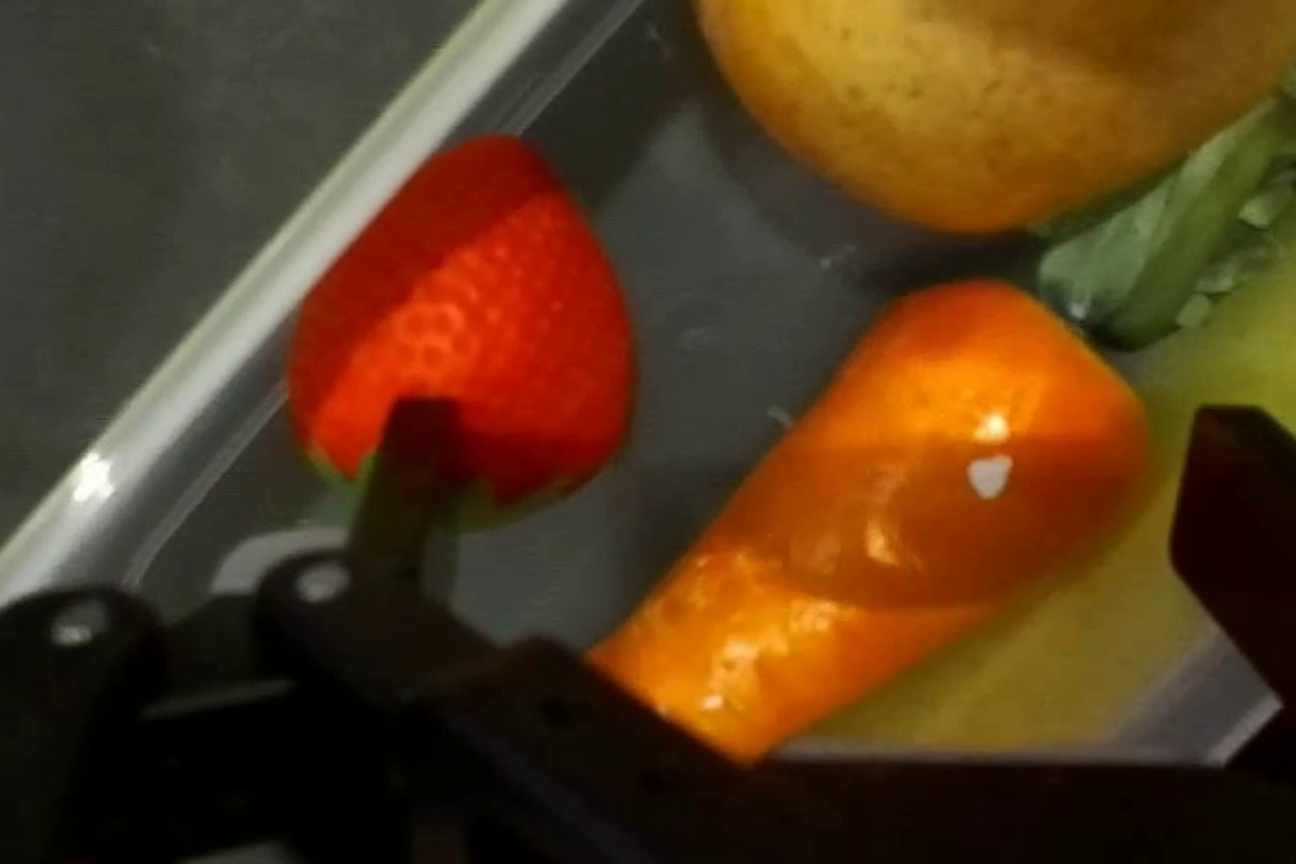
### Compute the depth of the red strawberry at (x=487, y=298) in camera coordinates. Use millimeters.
Maybe 159 millimeters.

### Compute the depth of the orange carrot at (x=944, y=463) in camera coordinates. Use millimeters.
Maybe 171 millimeters.

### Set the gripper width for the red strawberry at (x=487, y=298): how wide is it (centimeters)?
Best guess: 4.2 centimeters.

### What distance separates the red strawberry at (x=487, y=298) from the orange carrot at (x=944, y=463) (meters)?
roughly 0.062 meters

